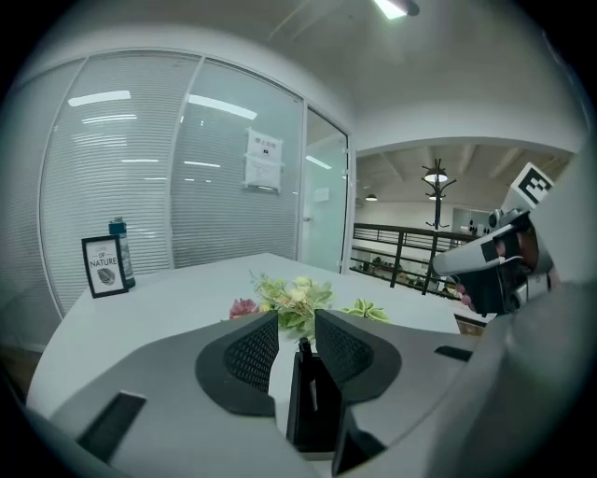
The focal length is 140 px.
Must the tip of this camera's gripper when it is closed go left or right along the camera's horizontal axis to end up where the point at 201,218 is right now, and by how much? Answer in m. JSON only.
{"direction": "left", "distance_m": 0.672}

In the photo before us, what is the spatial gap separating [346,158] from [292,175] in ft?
3.81

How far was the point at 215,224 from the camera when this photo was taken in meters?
0.92

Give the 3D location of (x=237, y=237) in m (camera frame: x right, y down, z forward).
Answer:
(-0.474, -0.025, 1.042)

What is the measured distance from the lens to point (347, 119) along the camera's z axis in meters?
1.72

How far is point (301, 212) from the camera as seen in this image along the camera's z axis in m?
1.40

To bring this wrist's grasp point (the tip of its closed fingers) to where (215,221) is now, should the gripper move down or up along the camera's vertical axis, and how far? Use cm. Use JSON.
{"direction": "up", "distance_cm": 19.0}

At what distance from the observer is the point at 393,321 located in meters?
0.30

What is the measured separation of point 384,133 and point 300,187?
1613 millimetres

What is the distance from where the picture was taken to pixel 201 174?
0.80 metres

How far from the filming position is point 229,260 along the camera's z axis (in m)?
0.76

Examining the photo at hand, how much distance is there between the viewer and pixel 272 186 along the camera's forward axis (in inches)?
46.03

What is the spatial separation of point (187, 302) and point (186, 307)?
25 mm

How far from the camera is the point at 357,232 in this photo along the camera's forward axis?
2.39 metres

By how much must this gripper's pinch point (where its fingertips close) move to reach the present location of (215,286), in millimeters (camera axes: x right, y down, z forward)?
(-313, 113, 349)

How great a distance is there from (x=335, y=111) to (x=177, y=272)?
247.5 centimetres

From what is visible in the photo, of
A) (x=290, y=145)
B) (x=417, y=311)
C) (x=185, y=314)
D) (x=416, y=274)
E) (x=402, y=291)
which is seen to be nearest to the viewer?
(x=185, y=314)

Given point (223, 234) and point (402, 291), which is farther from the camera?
point (223, 234)

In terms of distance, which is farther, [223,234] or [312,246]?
[312,246]

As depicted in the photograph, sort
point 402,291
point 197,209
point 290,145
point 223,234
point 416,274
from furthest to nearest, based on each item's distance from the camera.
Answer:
1. point 416,274
2. point 290,145
3. point 223,234
4. point 197,209
5. point 402,291

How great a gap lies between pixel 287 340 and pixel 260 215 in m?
1.02

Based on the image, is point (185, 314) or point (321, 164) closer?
point (185, 314)

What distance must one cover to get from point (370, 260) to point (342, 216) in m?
0.92

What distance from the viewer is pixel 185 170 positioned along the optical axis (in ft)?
2.38

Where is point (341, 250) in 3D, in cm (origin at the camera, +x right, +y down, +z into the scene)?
(66.7, 15.2, 211.0)

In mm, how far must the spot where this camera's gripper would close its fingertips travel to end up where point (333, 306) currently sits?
327

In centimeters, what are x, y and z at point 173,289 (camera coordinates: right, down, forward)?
(-44.2, 17.3, 38.4)
